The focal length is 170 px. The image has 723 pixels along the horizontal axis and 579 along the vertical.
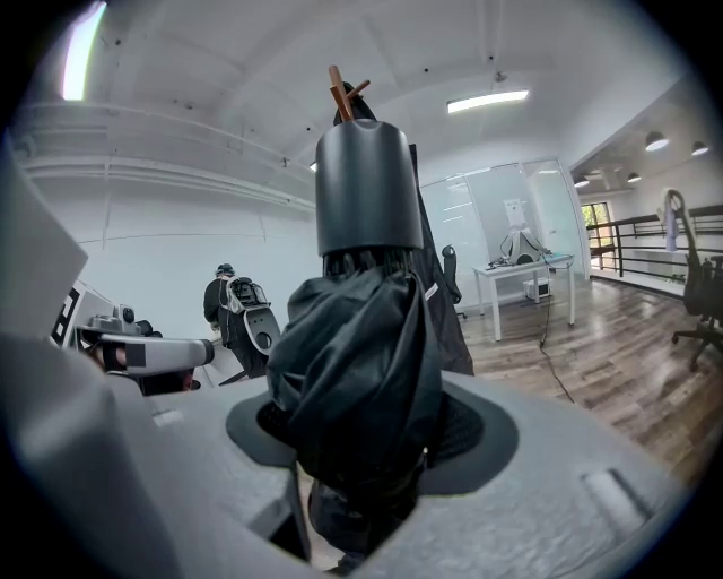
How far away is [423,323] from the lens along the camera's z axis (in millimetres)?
79

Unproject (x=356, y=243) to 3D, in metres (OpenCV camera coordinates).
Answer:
(-0.003, -0.022, 0.082)

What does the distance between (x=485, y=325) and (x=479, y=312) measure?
21.34 inches

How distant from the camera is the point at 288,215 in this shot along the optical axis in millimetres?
3511

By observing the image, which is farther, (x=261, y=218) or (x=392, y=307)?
(x=261, y=218)

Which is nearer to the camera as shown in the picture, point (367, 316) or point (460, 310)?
point (367, 316)

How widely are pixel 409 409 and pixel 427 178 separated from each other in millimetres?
3902

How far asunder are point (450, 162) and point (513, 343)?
334.1cm

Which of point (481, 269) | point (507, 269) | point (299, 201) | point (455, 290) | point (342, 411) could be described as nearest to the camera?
point (342, 411)

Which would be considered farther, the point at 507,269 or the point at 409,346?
the point at 507,269

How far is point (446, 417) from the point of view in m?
0.07

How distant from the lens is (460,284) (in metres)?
3.05

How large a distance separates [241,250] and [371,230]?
10.736 feet

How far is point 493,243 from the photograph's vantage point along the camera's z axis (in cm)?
265.8

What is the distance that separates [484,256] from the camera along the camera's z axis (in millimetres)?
2758

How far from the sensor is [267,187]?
2.60m

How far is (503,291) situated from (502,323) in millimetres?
1039

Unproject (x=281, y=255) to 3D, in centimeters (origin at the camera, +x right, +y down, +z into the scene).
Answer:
(-166.9, -66.8, 327.4)

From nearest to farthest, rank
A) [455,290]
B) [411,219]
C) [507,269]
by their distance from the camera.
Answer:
1. [411,219]
2. [507,269]
3. [455,290]

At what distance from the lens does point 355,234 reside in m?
0.08

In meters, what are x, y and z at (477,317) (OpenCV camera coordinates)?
(1.831, 0.477, 2.428)

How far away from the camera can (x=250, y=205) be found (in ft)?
8.87

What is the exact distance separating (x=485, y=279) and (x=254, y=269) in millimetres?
4044
